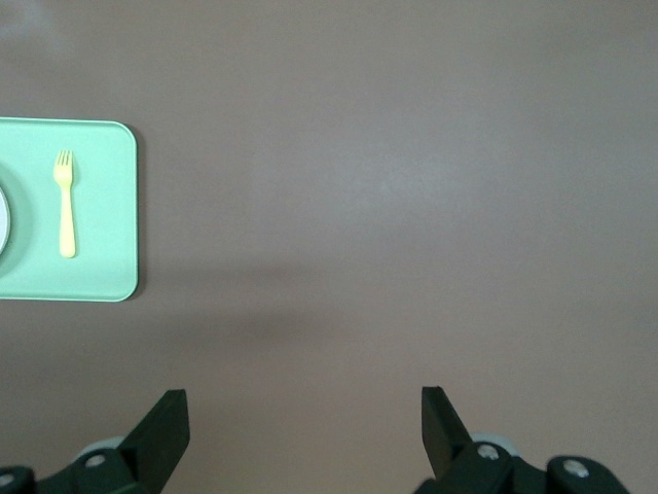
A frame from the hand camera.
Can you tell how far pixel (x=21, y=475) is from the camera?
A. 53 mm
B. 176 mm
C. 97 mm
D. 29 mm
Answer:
C
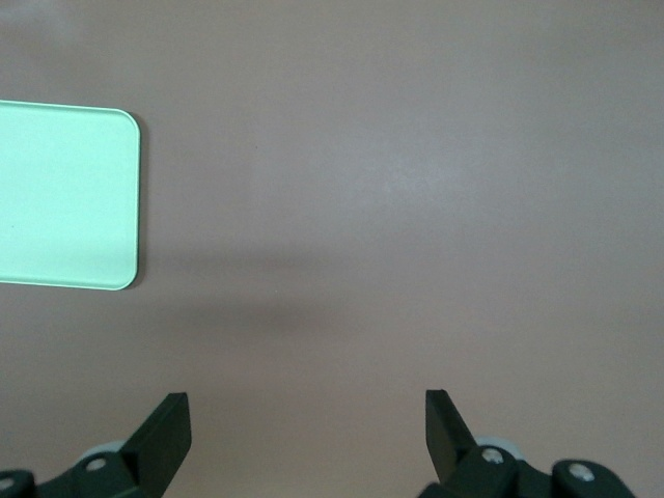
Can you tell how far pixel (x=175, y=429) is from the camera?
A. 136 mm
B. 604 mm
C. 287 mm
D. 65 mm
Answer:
A
